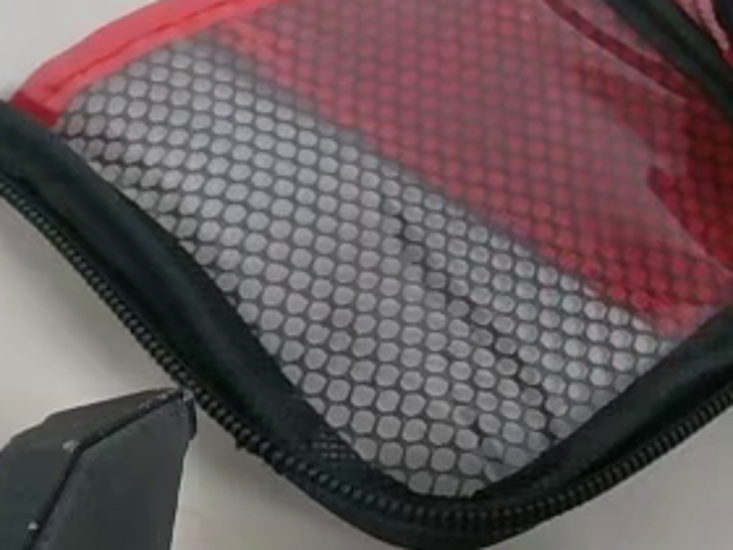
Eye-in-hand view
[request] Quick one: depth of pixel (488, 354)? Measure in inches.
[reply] 5.8 inches
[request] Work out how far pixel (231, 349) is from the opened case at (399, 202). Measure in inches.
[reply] 1.5 inches
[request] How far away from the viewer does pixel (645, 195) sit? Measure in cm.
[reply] 16.9 centimeters
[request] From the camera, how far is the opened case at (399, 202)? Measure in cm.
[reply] 16.1 centimeters
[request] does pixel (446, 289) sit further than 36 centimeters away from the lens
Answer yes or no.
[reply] No
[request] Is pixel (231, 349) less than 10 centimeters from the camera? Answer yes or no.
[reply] No
